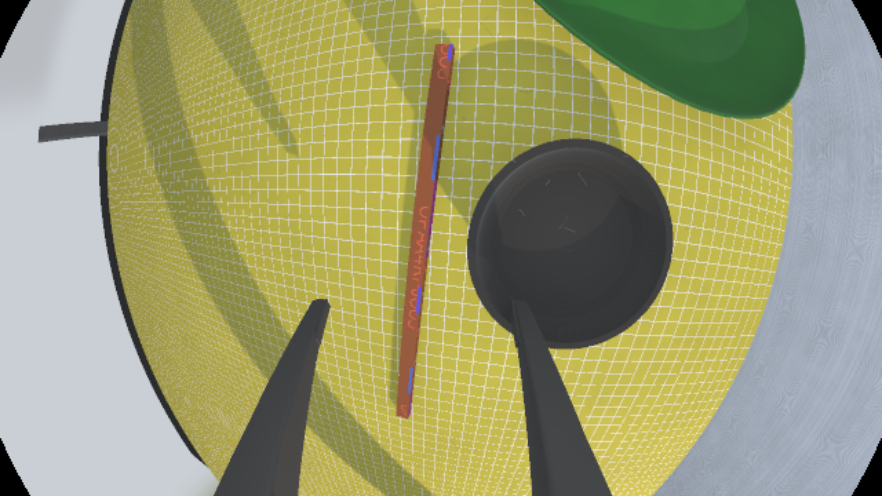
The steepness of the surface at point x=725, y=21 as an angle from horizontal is 0 deg.
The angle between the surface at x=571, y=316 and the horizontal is 61 deg.
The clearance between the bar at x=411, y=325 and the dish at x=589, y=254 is 0.026 m.
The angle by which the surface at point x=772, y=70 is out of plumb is 58 deg.
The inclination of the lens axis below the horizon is 71 deg.
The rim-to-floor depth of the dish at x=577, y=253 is 0.019 m.
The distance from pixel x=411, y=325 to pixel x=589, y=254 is 0.098 m.
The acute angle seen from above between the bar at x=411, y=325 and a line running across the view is 83 deg.
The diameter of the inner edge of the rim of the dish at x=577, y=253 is 0.082 m.
